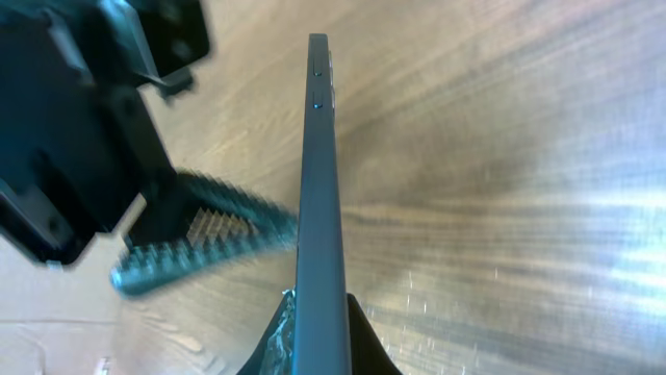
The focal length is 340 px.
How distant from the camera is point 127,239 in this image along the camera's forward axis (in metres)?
0.152

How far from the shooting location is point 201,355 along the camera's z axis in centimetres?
40.6

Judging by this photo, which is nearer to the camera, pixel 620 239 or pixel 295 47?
pixel 620 239

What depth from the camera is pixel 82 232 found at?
14.5 cm

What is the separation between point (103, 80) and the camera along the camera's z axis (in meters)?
0.155

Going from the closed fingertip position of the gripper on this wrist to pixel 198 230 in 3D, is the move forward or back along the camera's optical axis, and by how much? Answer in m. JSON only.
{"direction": "forward", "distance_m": 0.067}

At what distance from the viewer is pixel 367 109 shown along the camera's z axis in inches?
11.57

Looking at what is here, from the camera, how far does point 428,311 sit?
205 mm

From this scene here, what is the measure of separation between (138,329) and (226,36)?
580 millimetres

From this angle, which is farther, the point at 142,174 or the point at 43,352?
the point at 43,352

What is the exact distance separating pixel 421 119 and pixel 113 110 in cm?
19.1

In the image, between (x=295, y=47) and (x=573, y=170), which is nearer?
(x=573, y=170)

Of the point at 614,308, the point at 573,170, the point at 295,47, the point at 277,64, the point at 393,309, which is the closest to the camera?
the point at 614,308

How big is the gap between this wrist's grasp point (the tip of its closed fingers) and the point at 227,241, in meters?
0.069

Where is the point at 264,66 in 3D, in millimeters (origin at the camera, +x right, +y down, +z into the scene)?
(-95, -174, 490)

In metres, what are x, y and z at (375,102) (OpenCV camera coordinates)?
(0.039, -0.071, 0.289)

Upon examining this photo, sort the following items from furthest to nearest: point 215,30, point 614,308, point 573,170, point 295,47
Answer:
point 215,30
point 295,47
point 573,170
point 614,308

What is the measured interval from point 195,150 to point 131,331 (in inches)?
14.50

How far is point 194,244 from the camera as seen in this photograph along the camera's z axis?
149 millimetres

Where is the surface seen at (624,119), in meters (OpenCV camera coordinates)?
(0.138, -0.031, 0.156)

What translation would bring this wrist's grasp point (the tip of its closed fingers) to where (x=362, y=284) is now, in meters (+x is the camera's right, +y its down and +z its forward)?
(0.024, 0.038, 0.153)

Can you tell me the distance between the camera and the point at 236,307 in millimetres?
372

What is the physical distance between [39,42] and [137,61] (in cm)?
4.7

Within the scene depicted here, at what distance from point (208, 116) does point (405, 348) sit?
543 mm

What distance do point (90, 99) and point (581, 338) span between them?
0.236 m

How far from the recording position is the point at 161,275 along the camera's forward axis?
5.51 inches

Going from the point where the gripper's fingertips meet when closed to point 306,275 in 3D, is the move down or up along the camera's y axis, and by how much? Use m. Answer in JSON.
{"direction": "up", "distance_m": 0.017}
